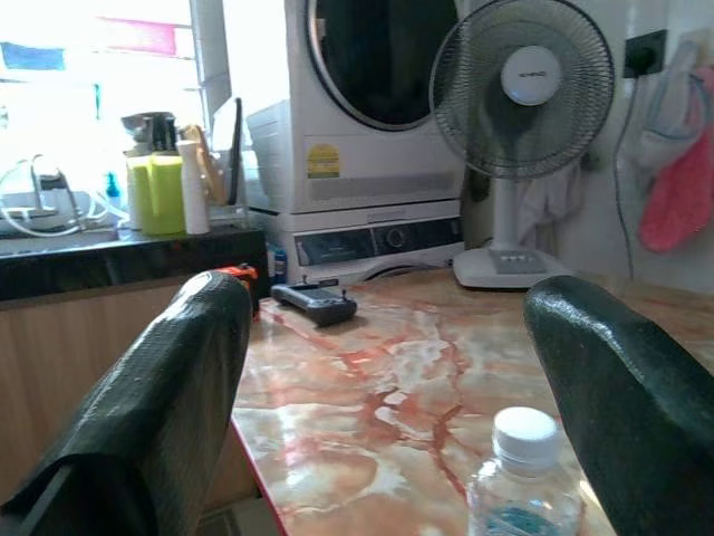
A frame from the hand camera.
<question>If this photo were printed mirror-reversed across a two-page spread, which page would the white lid be on, right or left?
A: left
B: right</question>
<answer>A</answer>
<question>Which half of the picture (right or left) would you mask so that the white lid stays visible?
A: left
B: right</question>
<answer>A</answer>
<question>If you stood in front of the camera facing into its lens, which hand would be on the side of the bottle at x=521, y=494: left or right?
A: right
B: left</question>
<answer>B</answer>
